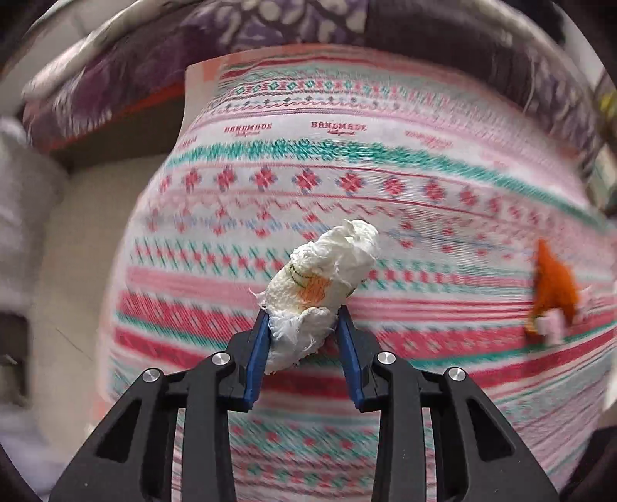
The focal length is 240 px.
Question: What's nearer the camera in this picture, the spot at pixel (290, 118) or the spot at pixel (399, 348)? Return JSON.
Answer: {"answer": "spot at pixel (399, 348)"}

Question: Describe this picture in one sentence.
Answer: A black gripper with blue-lined fingertips holds a crumpled white wad above a patterned red, green and white cloth, with a small orange object off to the right.

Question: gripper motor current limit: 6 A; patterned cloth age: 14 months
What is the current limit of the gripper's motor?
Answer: The gripper's motor current limit is 6 A.

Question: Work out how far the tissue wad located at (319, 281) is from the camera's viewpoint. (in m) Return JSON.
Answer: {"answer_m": 0.108}

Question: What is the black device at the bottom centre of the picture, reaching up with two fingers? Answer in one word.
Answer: Gripper

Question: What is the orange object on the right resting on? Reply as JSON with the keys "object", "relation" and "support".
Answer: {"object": "orange object", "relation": "on", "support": "patterned cloth"}

